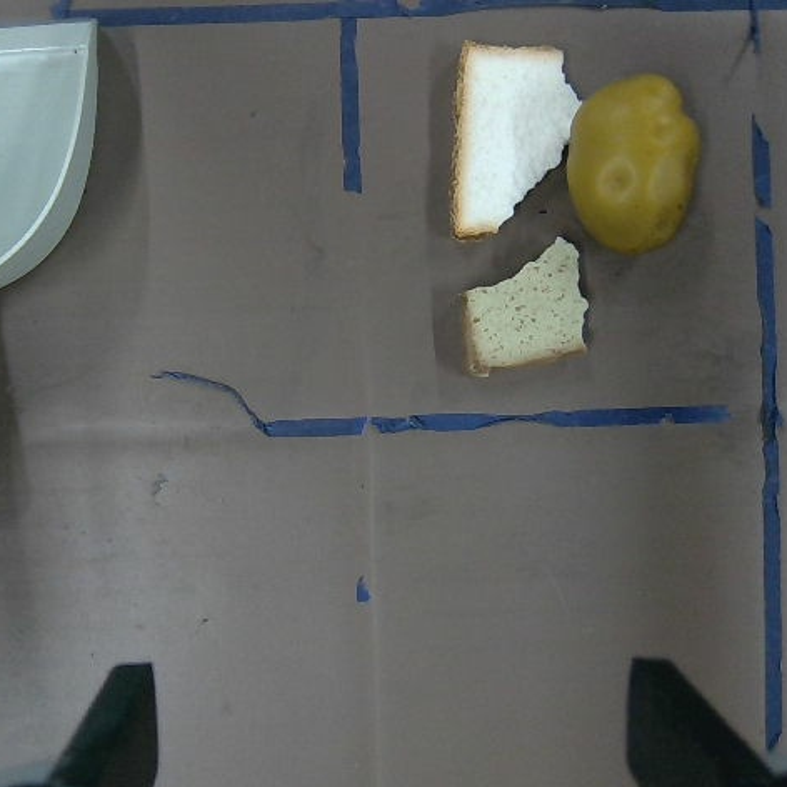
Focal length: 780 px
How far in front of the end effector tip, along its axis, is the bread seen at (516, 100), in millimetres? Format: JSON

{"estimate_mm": 291}

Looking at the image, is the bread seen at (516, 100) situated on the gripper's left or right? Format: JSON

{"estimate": "right"}

